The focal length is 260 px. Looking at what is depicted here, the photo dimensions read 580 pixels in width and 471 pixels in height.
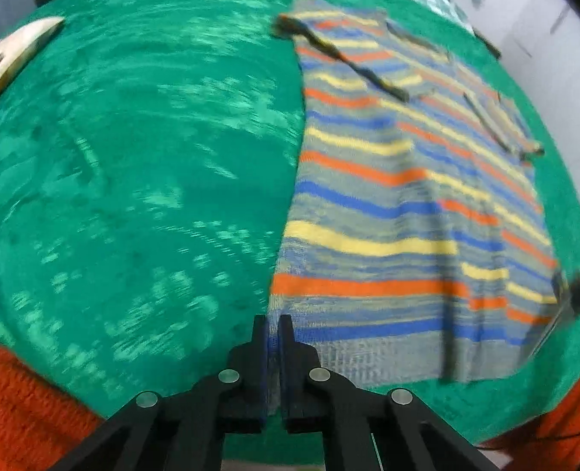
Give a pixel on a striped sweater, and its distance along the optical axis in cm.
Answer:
(402,210), 18.6 cm

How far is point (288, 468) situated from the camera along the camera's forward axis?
10.8 centimetres

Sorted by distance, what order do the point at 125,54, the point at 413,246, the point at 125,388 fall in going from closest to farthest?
1. the point at 125,388
2. the point at 413,246
3. the point at 125,54

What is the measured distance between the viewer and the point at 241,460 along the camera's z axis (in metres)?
0.106

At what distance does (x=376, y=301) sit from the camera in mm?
159

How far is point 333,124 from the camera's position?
209 mm

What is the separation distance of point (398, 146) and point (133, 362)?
0.823 ft

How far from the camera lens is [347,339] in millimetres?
146

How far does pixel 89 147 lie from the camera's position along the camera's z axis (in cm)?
16.3

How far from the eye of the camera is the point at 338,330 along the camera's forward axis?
0.482ft

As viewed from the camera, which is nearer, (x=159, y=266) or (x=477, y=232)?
(x=159, y=266)

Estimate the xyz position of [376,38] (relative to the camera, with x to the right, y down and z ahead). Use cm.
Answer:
(13.6, -29.9, 30.4)

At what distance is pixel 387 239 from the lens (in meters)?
0.177

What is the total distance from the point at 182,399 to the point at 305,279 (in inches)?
3.96

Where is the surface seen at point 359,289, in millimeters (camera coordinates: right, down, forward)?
(44, 33, 160)

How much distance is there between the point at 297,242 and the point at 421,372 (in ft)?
0.399

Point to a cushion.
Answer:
(2, 64)

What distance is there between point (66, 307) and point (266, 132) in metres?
0.191

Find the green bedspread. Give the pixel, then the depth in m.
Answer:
[123, 163], 0.164 m

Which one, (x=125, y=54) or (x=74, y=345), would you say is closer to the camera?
(x=74, y=345)
